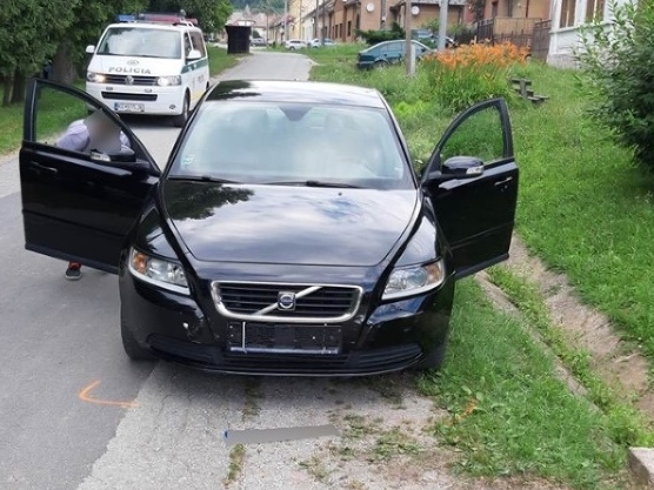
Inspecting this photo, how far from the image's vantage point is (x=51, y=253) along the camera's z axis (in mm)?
5980

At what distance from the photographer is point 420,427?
180 inches

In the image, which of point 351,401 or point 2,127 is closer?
point 351,401

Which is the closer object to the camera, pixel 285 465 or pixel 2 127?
pixel 285 465

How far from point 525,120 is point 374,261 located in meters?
11.2

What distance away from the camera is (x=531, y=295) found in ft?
23.9

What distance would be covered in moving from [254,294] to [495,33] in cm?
3637

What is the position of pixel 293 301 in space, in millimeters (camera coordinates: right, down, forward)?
(-169, 285, 4541)

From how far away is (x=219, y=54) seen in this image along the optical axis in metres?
54.4

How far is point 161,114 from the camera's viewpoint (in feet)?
57.5

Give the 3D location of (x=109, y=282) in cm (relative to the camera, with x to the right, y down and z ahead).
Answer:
(-172, 30, 713)

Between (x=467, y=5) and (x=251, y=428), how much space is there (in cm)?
5250

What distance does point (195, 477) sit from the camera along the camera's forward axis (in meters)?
4.01

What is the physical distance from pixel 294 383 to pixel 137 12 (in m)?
27.5

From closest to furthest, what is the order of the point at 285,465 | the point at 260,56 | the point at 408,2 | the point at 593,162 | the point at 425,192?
the point at 285,465 < the point at 425,192 < the point at 593,162 < the point at 408,2 < the point at 260,56

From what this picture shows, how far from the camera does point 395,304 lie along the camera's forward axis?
4692mm

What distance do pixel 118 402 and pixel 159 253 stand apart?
830mm

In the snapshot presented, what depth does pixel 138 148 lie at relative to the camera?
6.02 m

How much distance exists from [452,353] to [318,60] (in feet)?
146

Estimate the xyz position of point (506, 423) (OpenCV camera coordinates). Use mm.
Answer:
(892, 890, 4479)

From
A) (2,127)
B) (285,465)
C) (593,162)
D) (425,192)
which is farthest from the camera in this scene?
(2,127)

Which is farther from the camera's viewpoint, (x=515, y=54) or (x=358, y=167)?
(x=515, y=54)

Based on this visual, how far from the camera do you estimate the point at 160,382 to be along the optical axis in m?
5.09
